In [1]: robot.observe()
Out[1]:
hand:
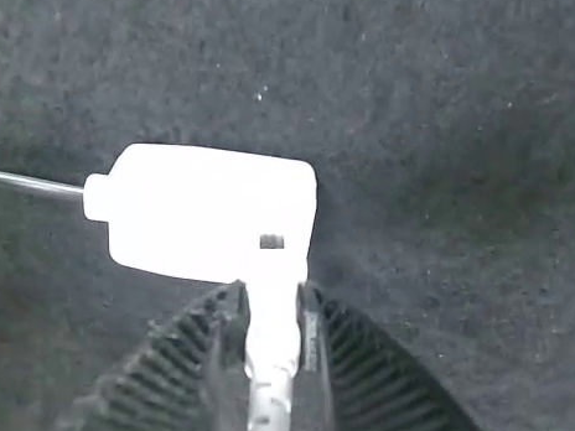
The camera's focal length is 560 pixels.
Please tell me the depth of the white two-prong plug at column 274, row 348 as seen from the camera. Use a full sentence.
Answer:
Relative to the camera, the white two-prong plug at column 274, row 348 sits at a depth of 0.115 m.
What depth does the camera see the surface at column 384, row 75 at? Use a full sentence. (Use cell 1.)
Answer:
The z-distance from the camera to the surface at column 384, row 75 is 0.126 m.
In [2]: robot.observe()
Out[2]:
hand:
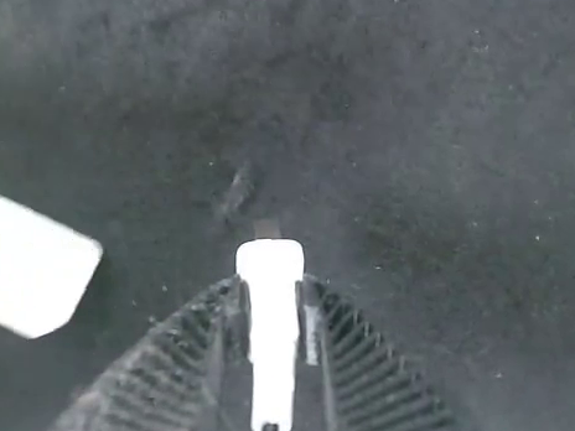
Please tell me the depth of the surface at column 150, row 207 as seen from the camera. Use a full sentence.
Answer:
In this image, the depth of the surface at column 150, row 207 is roughly 0.178 m.
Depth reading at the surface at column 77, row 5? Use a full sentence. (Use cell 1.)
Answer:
In camera coordinates, the surface at column 77, row 5 has a depth of 0.125 m.
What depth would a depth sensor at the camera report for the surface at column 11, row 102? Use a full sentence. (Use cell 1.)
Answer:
Judging by eye, the surface at column 11, row 102 is 0.141 m from the camera.
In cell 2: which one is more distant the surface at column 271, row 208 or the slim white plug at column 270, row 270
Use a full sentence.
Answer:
Looking at the surface at column 271, row 208 and the slim white plug at column 270, row 270, the one further back is the surface at column 271, row 208.
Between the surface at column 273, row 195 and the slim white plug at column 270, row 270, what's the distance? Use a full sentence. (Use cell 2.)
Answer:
Measured in 3D, the distance from the surface at column 273, row 195 to the slim white plug at column 270, row 270 is 0.051 m.
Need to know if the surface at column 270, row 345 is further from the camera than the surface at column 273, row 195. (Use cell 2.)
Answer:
no
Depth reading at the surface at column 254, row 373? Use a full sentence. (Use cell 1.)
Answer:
The camera sees the surface at column 254, row 373 at a depth of 0.111 m.
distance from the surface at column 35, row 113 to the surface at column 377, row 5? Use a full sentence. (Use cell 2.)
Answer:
The 3D distance between the surface at column 35, row 113 and the surface at column 377, row 5 comes to 0.109 m.
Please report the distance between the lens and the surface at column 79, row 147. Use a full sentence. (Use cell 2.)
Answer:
The surface at column 79, row 147 has a depth from the camera of 0.176 m.
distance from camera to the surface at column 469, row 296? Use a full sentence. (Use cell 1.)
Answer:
The estimated depth of the surface at column 469, row 296 from the camera is 0.160 m.
